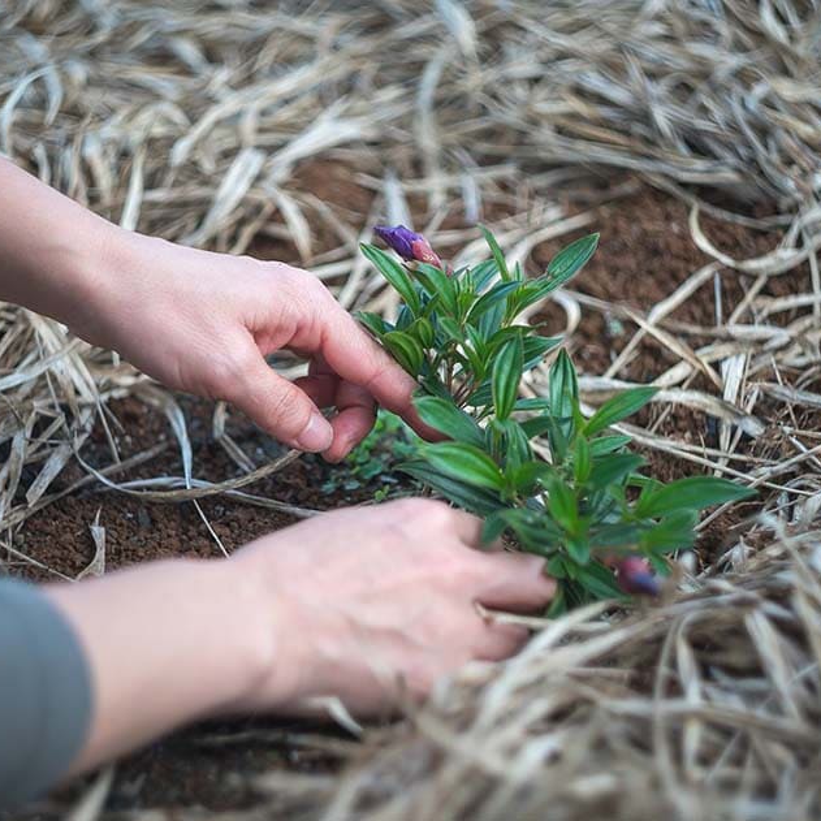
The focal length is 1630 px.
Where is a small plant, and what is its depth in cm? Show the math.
Pixel: (530, 435)
Opposite edges: (380, 230), (655, 592)
Size in pixels = sqrt((655 - 380)^2 + (592 - 230)^2) = 455 px
Physical size ≈ 22.0 cm
Distance = focal length * physical size / size in pixels = 1630 * 22.0 / 455 = 78.8 cm
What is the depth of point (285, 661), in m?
0.687
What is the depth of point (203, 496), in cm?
92.3
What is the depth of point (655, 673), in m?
0.744
